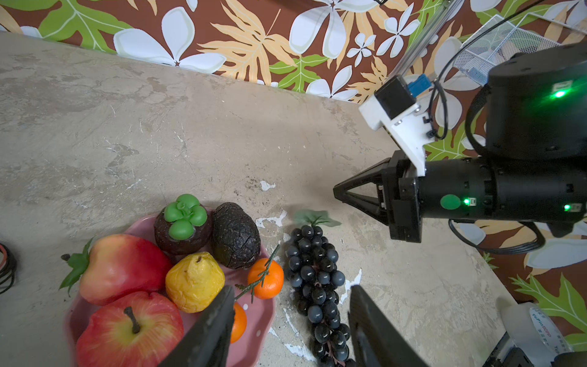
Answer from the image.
<question>Could you estimate how far the lemon seen at column 194, row 279 is from the fingertips of the gripper? Reply in plain English.</question>
<answer>Around 14.5 cm to the lemon seen at column 194, row 279.</answer>
<question>Could you estimate how far the green-topped mangosteen seen at column 182, row 223 is from the fingertips of the gripper? Reply in plain English.</question>
<answer>Around 16.8 cm to the green-topped mangosteen seen at column 182, row 223.</answer>
<question>Could you estimate how far the avocado seen at column 235, row 232 is from the fingertips of the gripper? Reply in plain English.</question>
<answer>Around 15.6 cm to the avocado seen at column 235, row 232.</answer>
<question>Could you estimate how far the pink dish seen at column 245, row 349 is from the fingertips of the gripper? Reply in plain English.</question>
<answer>Around 18.6 cm to the pink dish seen at column 245, row 349.</answer>
